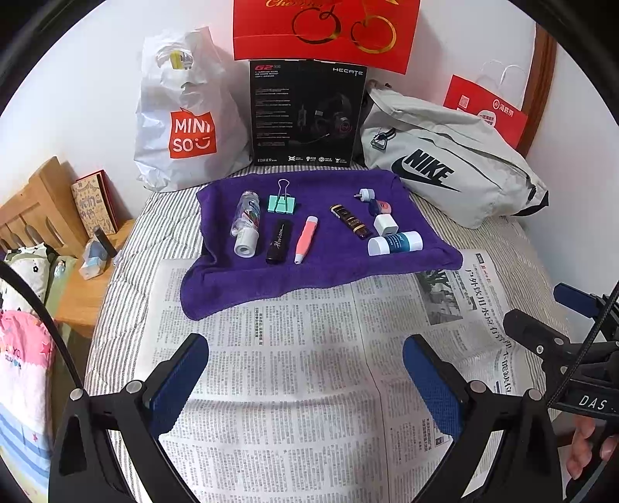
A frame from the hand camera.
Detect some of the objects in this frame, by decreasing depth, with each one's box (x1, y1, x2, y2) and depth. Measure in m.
1. black headset box: [250, 60, 367, 167], 0.376 m
2. teal binder clip: [267, 179, 295, 214], 0.367 m
3. black gold tube: [330, 204, 372, 240], 0.355 m
4. white Nike bag: [360, 81, 548, 229], 0.335 m
5. coral pink pen: [294, 216, 318, 264], 0.323 m
6. clear plastic bottle: [231, 191, 260, 258], 0.315 m
7. white Nike bag: [134, 27, 250, 192], 0.308 m
8. white cylindrical bottle: [368, 231, 423, 256], 0.306 m
9. purple towel: [180, 169, 463, 320], 0.258 m
10. newspaper sheet: [135, 250, 539, 503], 0.216 m

